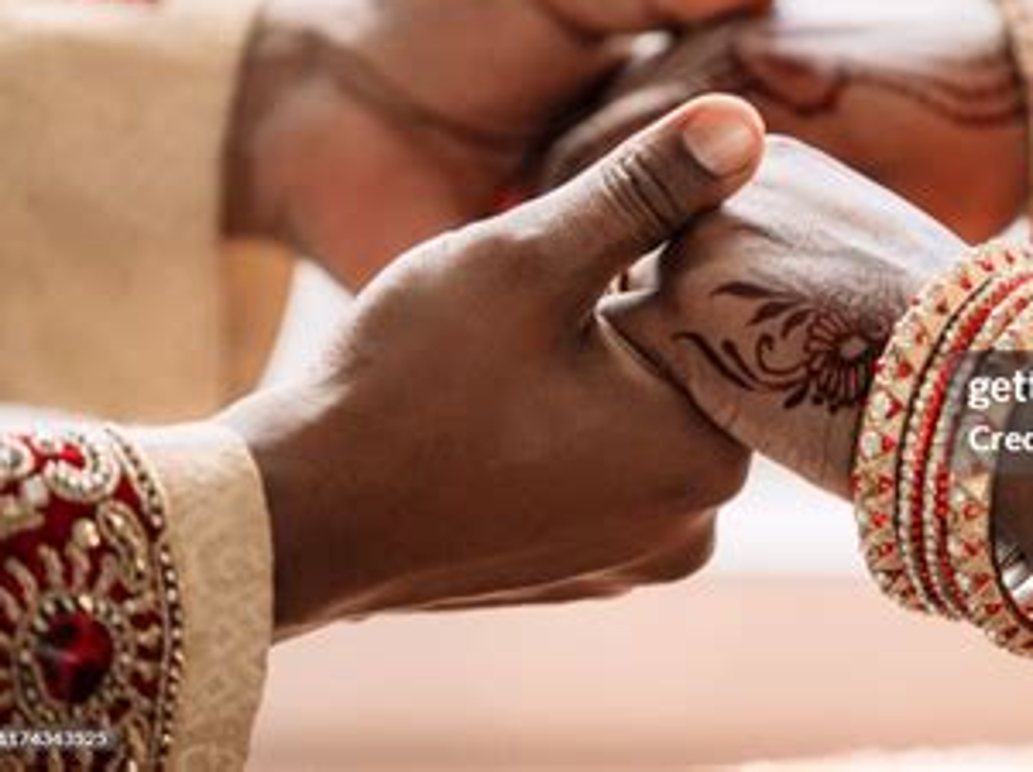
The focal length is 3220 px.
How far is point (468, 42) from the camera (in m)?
0.819
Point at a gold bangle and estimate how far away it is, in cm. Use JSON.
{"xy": [976, 482], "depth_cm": 55.1}
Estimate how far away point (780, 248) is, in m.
0.618
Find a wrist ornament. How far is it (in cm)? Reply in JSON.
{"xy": [935, 451], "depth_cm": 55.6}
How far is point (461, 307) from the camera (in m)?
0.608
